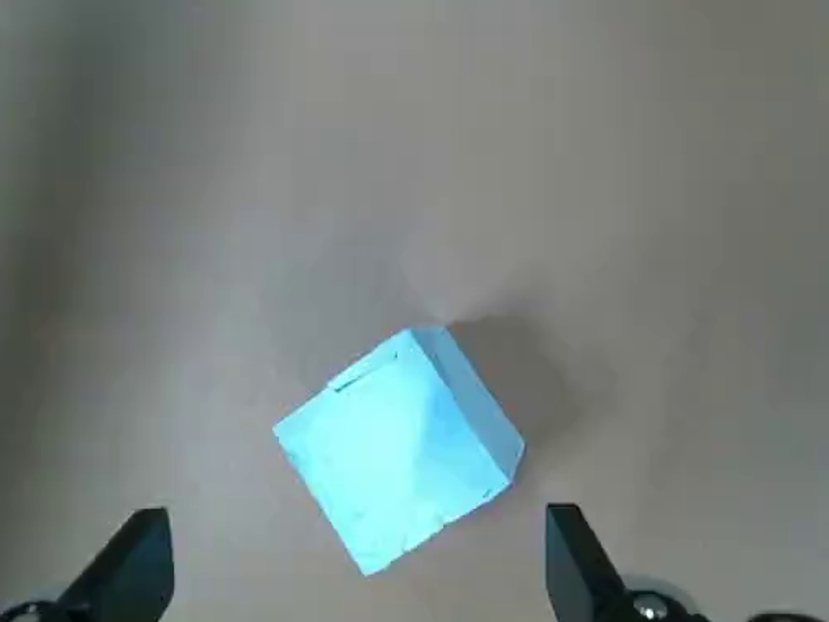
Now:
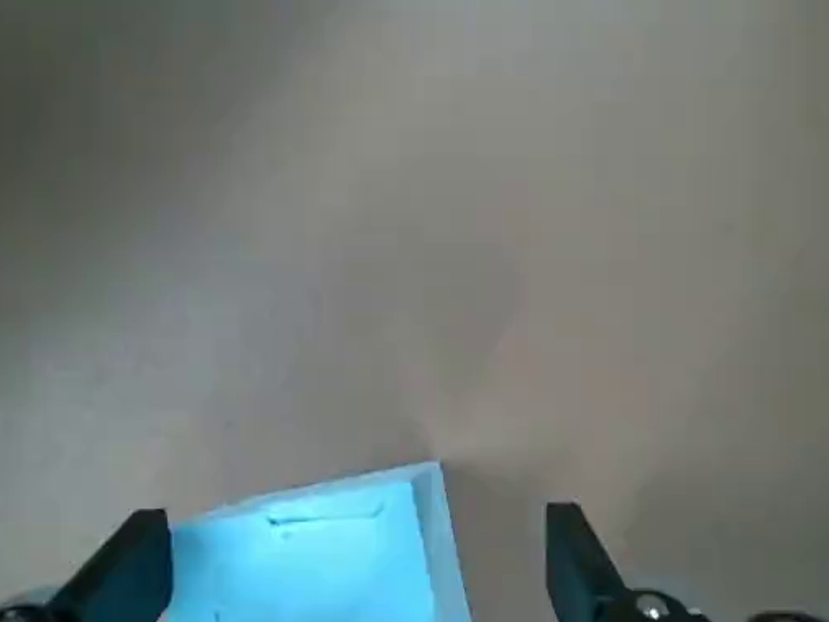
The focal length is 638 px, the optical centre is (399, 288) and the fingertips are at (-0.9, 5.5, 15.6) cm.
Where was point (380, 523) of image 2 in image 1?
[400, 365]
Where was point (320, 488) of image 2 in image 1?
[356, 365]
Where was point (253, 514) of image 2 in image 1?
[323, 391]
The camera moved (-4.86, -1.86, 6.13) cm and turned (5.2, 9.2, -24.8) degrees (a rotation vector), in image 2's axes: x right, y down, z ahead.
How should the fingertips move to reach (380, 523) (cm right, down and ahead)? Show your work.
Match in image 1: (400, 365)
Lens distortion: small
Corrected for the turn = (400, 365) rotated by (-5.2, -9.2, 24.8) degrees = (253, 395)
Parallax in y = 395 - 523 = -128 px
Pixels from centre = 395 - 288 = 107 px
Depth = (focal length * move down - pixels from centre * move ahead) / parallax = (638 * (-1.86) - 107 * 6.13) / (-128) = (-1186.68 - 655.91) / (-128) = -1842.59 / (-128) = 14.4 cm
Right of the camera = (x - centre x) * depth / focal length = (380 - 399) * 14.4 / 638 = -0.4 cm
Down from the camera = (y - centre y) * depth / focal length = (523 - 288) * 14.4 / 638 = 5.3 cm
Offset = (right, down, depth) - fingertips = (-0.4, 5.3, 14.4) - (-0.9, 5.5, 15.6) = (0.5, -0.2, -1.2) cm
Between the fingers? yes
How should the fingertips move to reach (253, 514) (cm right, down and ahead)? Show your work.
Match in image 1: (323, 391)
Lens distortion: small
Corrected for the turn = (323, 391) rotated by (-5.2, -9.2, 24.8) degrees = (165, 388)
Parallax in y = 388 - 514 = -126 px
Pixels from centre = 388 - 288 = 100 px
Depth = (focal length * move down - pixels from centre * move ahead) / parallax = (638 * (-1.86) - 100 * 6.13) / (-126) = (-1186.68 - 613) / (-126) = -1799.68 / (-126) = 14.3 cm
Right of the camera = (x - centre x) * depth / focal length = (253 - 399) * 14.3 / 638 = -3.3 cm
Down from the camera = (y - centre y) * depth / focal length = (514 - 288) * 14.3 / 638 = 5.1 cm
Offset = (right, down, depth) - fingertips = (-3.3, 5.1, 14.3) - (-0.9, 5.5, 15.6) = (-2.4, -0.4, -1.3) cm
Between the fingers? maybe
